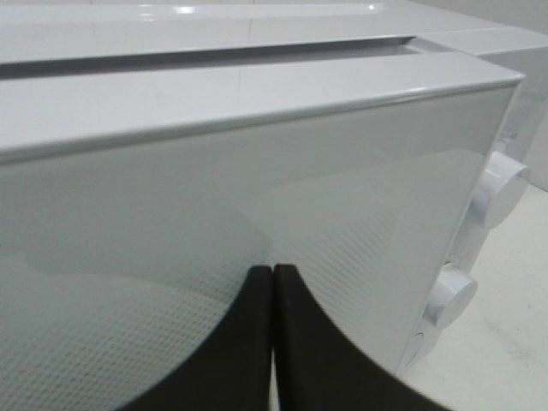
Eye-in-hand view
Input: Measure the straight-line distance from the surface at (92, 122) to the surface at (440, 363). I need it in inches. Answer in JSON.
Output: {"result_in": 14.4}
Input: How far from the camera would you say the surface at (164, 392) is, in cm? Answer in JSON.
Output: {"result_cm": 6.3}
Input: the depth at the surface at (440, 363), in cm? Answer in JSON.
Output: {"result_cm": 35.9}
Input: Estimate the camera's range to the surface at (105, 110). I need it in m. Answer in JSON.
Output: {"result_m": 0.086}
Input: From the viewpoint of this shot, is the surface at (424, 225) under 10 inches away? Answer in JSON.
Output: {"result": true}
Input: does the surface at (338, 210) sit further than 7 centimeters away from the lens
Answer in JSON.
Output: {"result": true}
